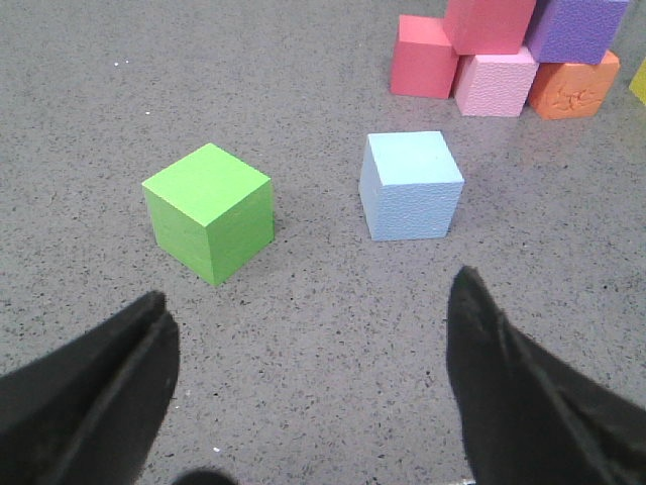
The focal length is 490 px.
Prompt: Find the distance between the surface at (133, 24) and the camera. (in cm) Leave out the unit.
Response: 61.0

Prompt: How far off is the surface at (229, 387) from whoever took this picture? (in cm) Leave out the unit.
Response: 29.3

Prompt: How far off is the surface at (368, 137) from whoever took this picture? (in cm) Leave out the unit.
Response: 37.7

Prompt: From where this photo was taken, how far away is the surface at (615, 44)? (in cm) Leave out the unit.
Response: 64.4

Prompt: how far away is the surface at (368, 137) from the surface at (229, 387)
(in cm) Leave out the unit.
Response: 20.3

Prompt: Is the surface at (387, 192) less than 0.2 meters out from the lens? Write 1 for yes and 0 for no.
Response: 0

